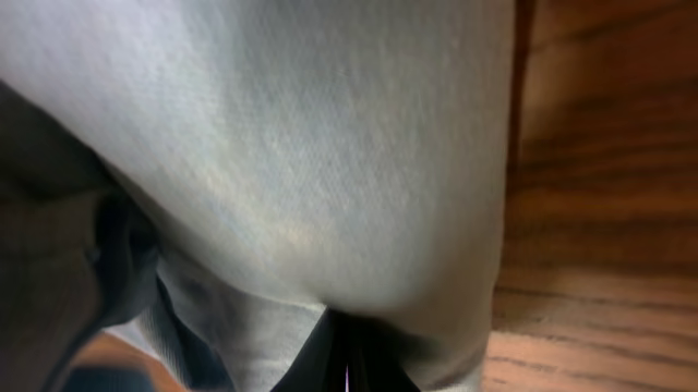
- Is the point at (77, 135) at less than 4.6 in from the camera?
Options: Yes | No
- Yes
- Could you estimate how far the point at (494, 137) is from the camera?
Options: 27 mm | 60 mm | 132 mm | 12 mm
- 60 mm
